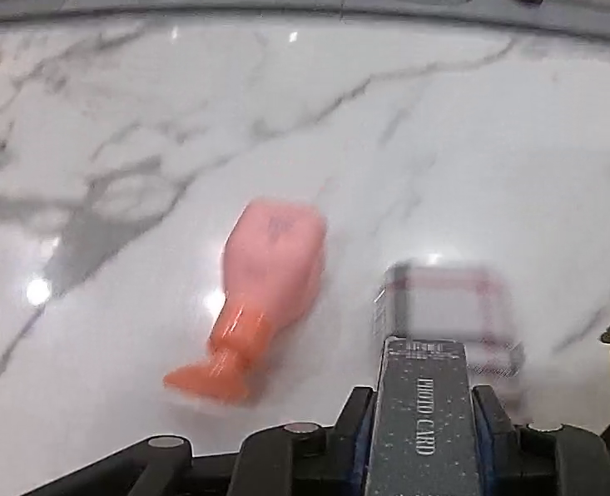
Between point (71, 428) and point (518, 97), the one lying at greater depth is point (518, 97).
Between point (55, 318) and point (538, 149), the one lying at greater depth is point (538, 149).
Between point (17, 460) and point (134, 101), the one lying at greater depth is point (134, 101).
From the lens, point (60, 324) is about 12.3 inches away.
